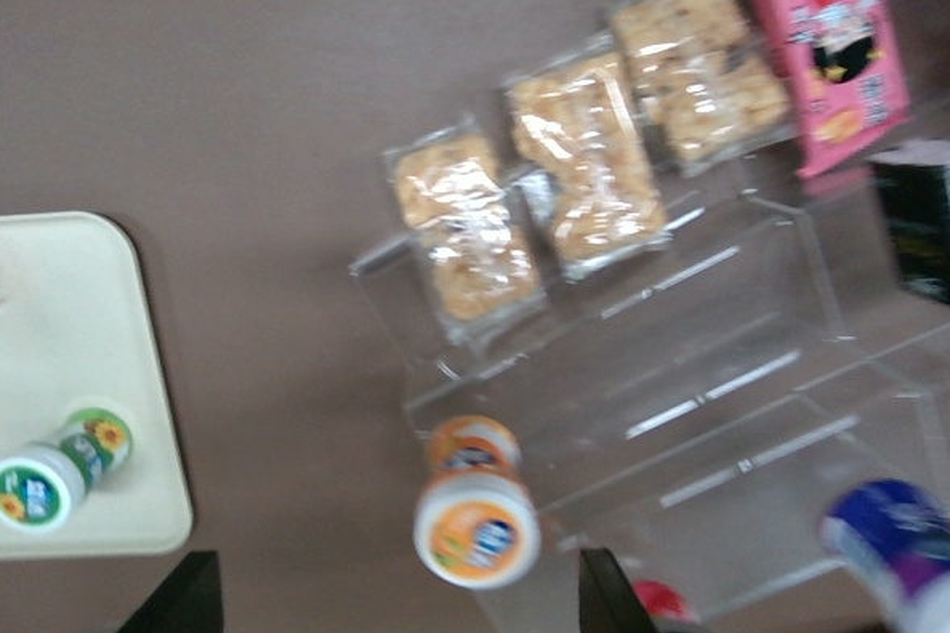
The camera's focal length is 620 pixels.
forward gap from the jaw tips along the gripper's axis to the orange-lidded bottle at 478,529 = 12.3 cm
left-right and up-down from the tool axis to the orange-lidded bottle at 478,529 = 2.5 cm right, then 4.8 cm down
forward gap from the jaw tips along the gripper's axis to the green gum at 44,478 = 23.0 cm
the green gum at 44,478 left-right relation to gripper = left
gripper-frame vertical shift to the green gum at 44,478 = 6.3 cm down
